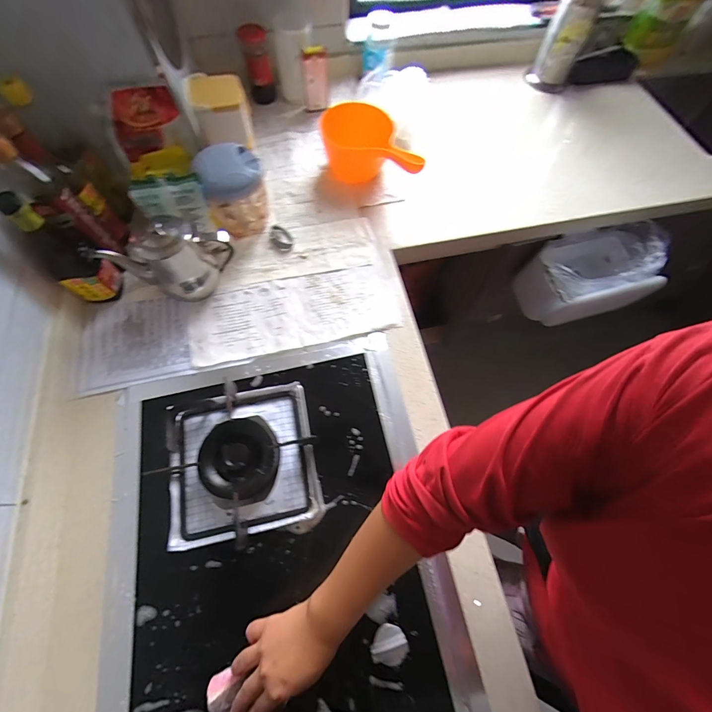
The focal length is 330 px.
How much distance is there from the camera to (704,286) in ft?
4.55

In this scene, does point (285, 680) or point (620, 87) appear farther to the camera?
point (620, 87)

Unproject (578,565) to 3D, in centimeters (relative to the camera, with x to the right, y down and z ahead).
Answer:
(17.6, 16.6, 25.9)

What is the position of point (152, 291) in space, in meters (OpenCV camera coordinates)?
(-0.381, -0.120, 0.612)

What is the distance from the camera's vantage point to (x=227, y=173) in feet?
1.82

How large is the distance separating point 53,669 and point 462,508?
54.0cm

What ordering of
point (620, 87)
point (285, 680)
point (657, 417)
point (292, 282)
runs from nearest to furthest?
point (657, 417) < point (285, 680) < point (292, 282) < point (620, 87)

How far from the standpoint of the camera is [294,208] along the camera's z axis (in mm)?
698

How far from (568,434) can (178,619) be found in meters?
0.51

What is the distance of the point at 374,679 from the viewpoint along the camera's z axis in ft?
1.32

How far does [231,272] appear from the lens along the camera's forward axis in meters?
0.64

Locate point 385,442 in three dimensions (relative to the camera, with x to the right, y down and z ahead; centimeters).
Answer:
(4.6, 13.6, 51.5)

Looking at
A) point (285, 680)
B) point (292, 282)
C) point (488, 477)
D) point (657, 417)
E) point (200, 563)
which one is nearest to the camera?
point (657, 417)

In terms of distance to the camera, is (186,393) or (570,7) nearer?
(186,393)

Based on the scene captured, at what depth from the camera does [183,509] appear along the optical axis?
467 millimetres

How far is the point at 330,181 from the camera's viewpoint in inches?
28.65

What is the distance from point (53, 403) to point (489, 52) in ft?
4.36

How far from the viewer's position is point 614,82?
94.5 centimetres

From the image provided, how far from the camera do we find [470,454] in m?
0.29

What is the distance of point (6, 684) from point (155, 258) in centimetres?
54.9

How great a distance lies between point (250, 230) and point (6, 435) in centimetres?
49.5

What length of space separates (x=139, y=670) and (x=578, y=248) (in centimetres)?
113.5

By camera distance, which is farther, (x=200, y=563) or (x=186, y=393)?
(x=186, y=393)
